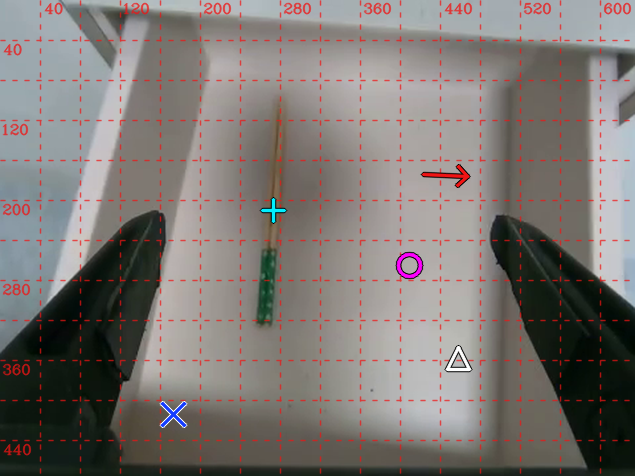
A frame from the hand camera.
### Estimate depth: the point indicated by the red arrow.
42.9 centimetres

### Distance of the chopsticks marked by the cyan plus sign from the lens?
43.0 centimetres

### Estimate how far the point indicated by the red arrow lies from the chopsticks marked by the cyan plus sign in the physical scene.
19.4 centimetres

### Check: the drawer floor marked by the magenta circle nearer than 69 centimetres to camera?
yes

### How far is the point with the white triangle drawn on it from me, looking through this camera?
40.3 centimetres

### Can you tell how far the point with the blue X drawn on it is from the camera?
38.1 centimetres

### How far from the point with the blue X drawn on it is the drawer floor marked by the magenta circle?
25.8 centimetres

